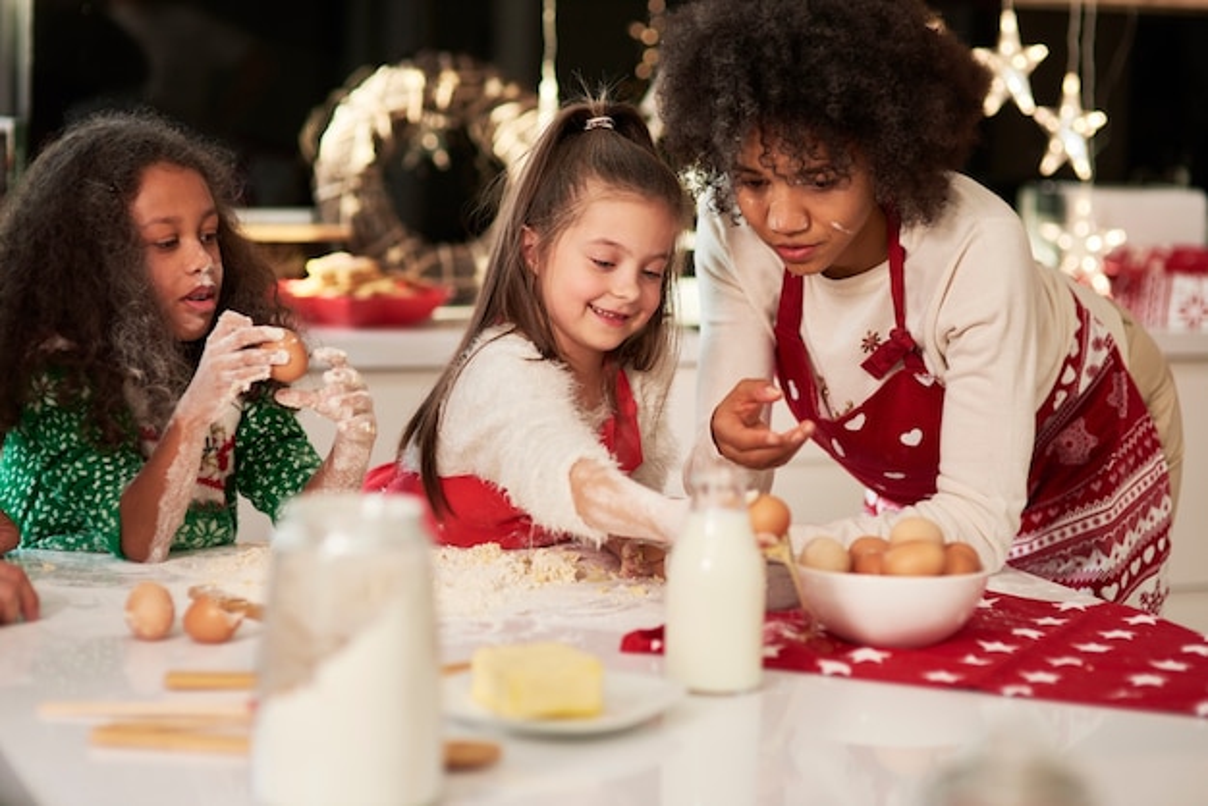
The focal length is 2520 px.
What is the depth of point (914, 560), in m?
2.31
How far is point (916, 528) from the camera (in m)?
2.38
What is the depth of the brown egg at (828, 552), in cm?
236.7
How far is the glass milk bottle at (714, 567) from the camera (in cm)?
215.8
